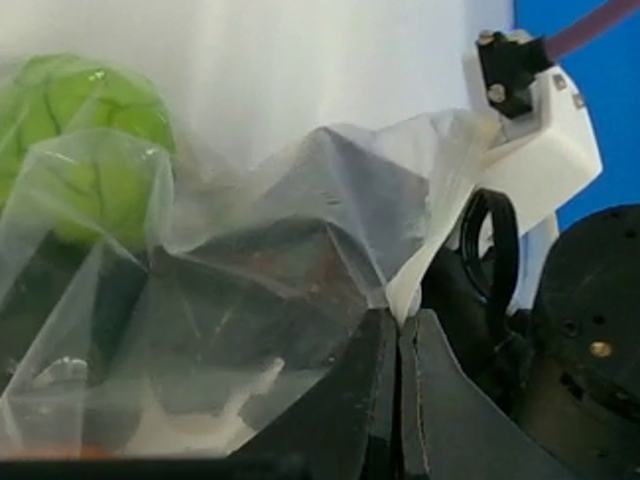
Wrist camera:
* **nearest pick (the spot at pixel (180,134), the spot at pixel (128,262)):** the spot at pixel (128,262)
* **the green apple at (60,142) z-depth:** 0.298 m
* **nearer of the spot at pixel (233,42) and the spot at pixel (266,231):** the spot at pixel (266,231)
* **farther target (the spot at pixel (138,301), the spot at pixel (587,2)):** the spot at pixel (587,2)
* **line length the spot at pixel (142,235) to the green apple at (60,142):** 0.046 m
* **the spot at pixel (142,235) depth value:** 0.306 m
